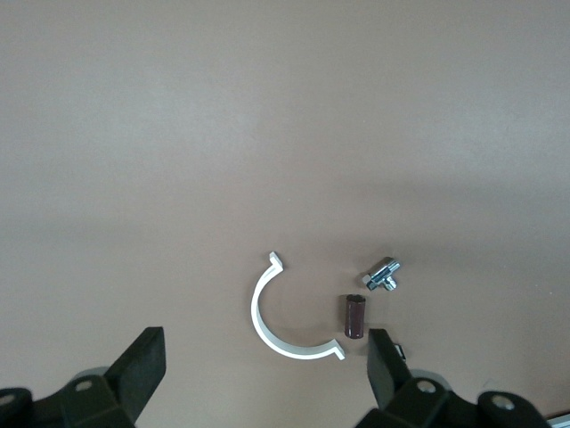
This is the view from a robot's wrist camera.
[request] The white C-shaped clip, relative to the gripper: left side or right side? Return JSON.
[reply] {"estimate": "right"}
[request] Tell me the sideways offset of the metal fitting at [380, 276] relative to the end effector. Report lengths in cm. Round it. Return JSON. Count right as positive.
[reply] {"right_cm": 15}
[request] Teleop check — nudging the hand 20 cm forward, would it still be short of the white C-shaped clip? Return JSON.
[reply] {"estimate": true}
